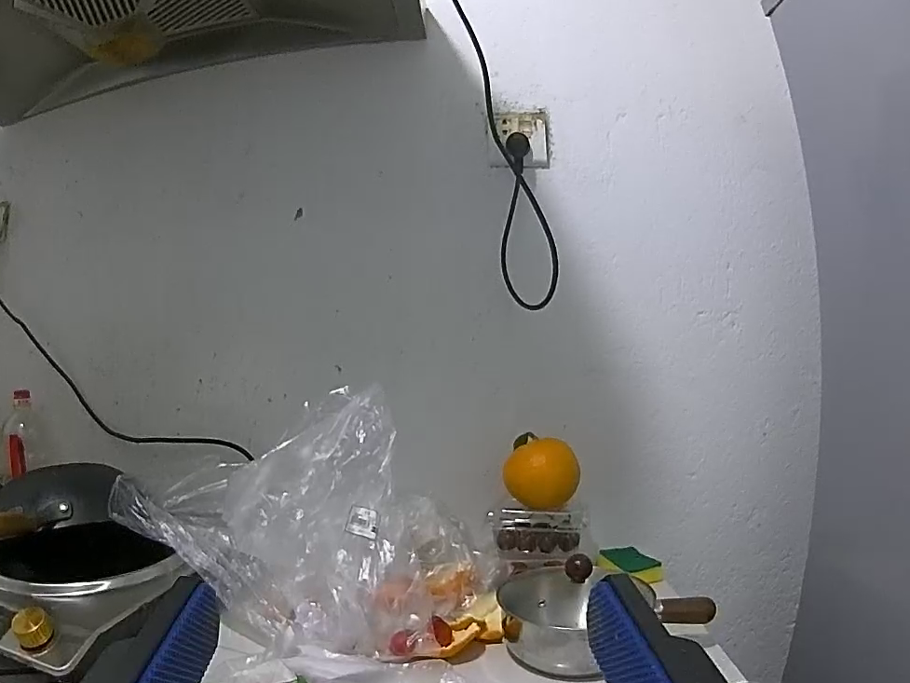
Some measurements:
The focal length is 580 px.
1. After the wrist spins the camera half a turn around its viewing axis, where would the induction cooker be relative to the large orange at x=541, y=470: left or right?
right
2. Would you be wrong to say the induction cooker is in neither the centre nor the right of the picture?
no
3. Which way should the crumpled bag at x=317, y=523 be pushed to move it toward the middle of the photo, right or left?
right
